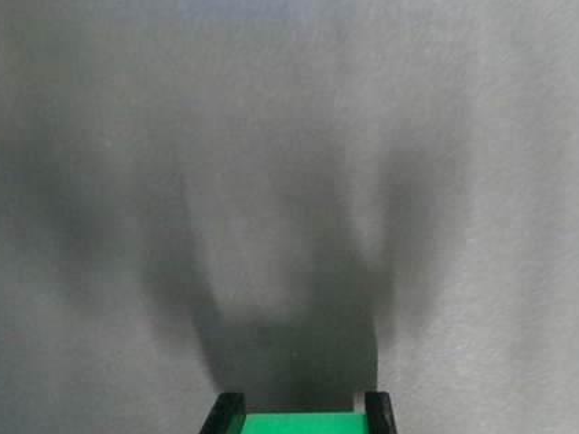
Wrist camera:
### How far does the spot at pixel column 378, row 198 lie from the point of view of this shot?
approximately 14.9 centimetres

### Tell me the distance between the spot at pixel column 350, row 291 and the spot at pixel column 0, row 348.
approximately 11.1 centimetres

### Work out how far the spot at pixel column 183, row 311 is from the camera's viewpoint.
approximately 16.4 centimetres

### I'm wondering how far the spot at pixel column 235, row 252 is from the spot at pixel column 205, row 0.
approximately 6.8 centimetres

